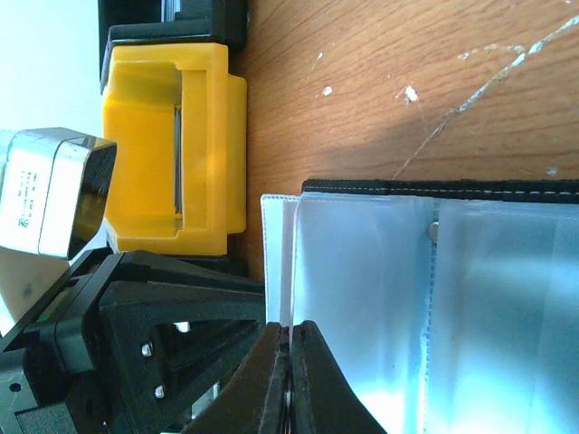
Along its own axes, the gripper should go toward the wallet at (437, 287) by 4.1 centimeters right and 0.8 centimeters up.
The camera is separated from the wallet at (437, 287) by 10.2 centimeters.
